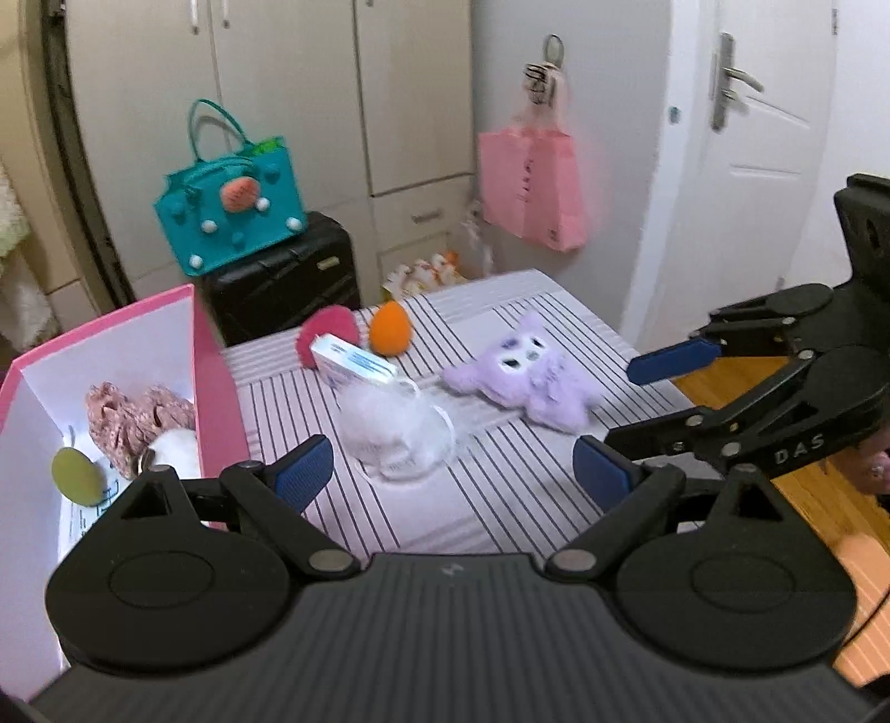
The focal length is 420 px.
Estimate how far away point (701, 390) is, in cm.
115.0
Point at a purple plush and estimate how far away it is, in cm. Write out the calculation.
Pixel: (527, 372)
Edges: (490, 347), (565, 432)
Size in the image = √((565 − 490)² + (432 − 347)²) = 113 px
True size ≈ 8.6 cm
Depth = focal length × true size ÷ size in the image = 420 × 8.6 ÷ 113 = 32.0 cm
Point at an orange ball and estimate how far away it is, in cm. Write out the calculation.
Pixel: (390, 325)
Edges: (369, 328), (411, 328)
Size in the image = 411 − 369 = 42 px
True size ≈ 3.7 cm
Depth = focal length × true size ÷ size in the image = 420 × 3.7 ÷ 42 = 37.0 cm
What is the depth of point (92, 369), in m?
0.25
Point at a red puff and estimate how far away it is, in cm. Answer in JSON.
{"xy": [332, 320], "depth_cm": 34.6}
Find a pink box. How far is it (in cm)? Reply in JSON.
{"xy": [159, 340], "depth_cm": 27.2}
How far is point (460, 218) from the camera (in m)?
1.27
